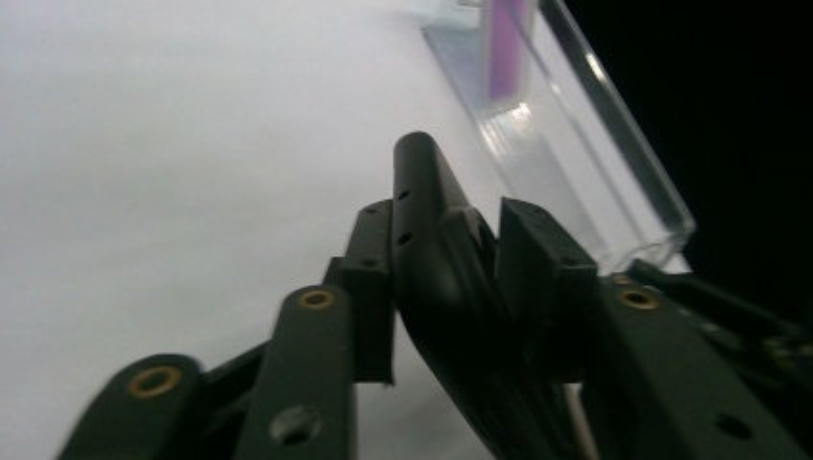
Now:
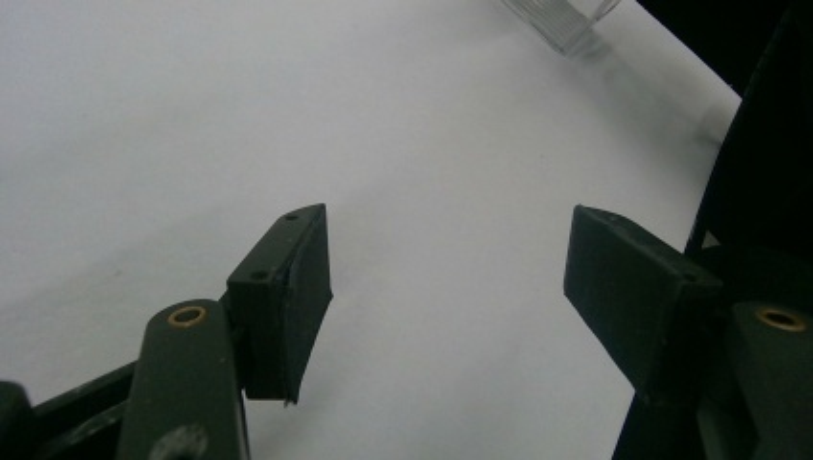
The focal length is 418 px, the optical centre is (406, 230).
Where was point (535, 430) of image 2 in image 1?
out of view
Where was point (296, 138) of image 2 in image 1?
hidden
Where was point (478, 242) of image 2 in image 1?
out of view
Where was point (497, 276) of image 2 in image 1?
out of view
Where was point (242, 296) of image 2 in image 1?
on the gripper
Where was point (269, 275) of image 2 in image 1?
on the gripper
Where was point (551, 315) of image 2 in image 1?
out of view
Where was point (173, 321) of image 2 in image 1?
on the gripper
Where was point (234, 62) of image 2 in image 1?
[190, 308]
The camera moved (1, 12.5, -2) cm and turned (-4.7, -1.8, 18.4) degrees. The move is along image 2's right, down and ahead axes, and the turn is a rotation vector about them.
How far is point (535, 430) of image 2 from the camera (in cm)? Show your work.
Match in image 1: out of view, so can't triangulate
Depth ~ 17.3 cm
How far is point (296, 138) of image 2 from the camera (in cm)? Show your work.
Match in image 1: hidden, so can't triangulate
Depth ~ 19.2 cm
